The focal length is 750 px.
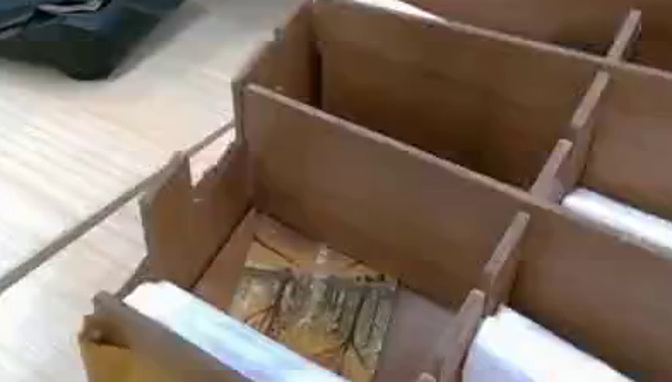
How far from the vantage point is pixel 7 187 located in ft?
1.173

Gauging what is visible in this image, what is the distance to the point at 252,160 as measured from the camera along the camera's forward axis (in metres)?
0.252

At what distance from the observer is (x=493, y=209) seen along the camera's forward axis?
20.5 centimetres

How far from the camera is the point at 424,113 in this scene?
0.256 metres

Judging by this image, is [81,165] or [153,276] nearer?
[153,276]

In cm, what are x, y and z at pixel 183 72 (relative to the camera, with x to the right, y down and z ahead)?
(-9.6, -7.4, 46.1)

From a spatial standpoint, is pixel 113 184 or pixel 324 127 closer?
pixel 324 127

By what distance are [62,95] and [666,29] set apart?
33.3 centimetres

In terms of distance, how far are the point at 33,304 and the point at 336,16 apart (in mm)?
167

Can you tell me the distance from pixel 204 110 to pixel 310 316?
0.700 ft

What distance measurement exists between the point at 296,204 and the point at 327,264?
0.023 metres

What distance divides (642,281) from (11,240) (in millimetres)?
260

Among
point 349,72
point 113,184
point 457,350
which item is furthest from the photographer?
point 113,184

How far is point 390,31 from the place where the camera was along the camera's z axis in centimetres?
24.5

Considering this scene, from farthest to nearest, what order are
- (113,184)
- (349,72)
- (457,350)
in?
1. (113,184)
2. (349,72)
3. (457,350)

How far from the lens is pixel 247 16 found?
21.23 inches

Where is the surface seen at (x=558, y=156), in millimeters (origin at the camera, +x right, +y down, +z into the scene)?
(58, -9, 205)

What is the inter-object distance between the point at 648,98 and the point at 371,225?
3.39 inches

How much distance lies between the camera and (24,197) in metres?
0.353

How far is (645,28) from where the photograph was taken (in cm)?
23.1

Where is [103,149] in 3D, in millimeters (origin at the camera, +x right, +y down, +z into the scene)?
(-124, -22, 388)

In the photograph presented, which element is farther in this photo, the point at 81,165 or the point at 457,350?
the point at 81,165

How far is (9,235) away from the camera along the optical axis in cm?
32.8
